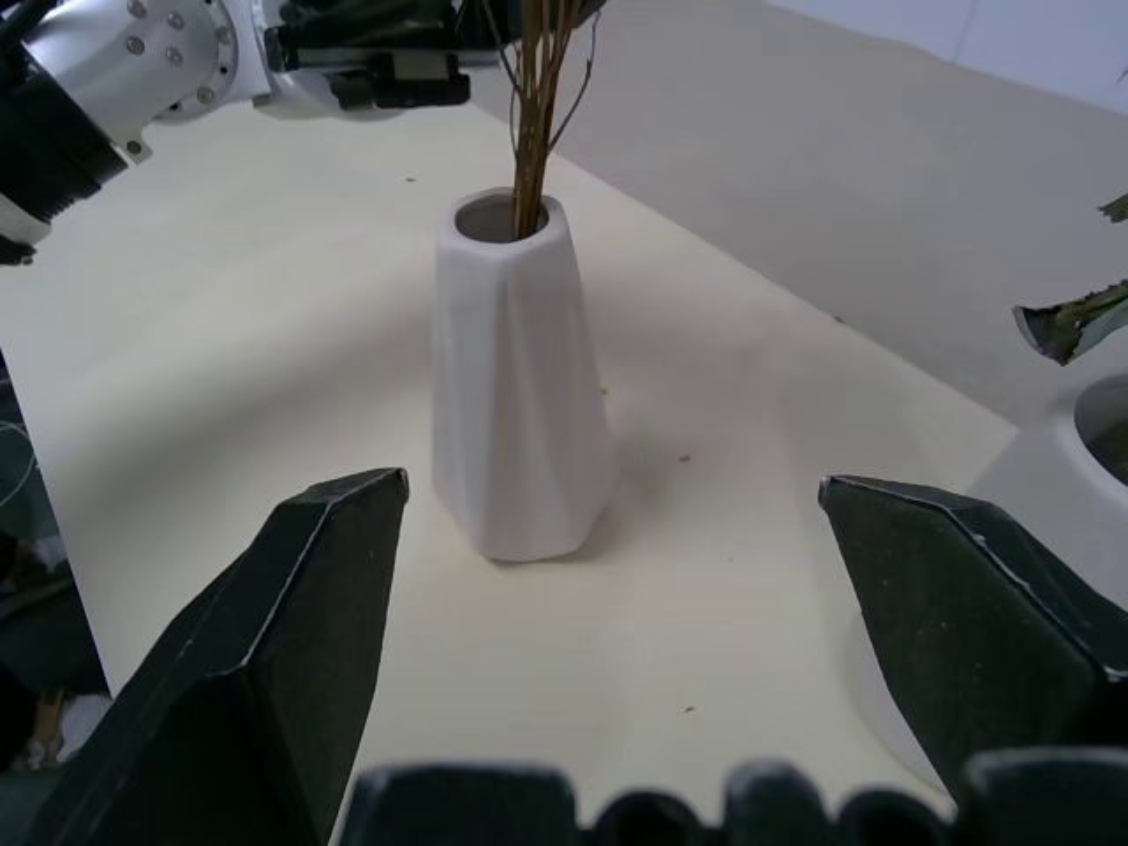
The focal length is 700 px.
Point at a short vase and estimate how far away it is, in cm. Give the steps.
Pixel: (520, 386)
Edge pixels: (435, 389), (592, 360)
Size in pixels = sqrt((592 - 435)^2 + (389 - 360)^2) = 160 px
Actual size ≈ 5.8 cm
Depth = focal length * actual size / size in pixels = 700 * 5.8 / 160 = 25.4 cm
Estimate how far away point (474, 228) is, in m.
0.228
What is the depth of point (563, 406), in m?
0.247
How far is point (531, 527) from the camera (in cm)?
28.0
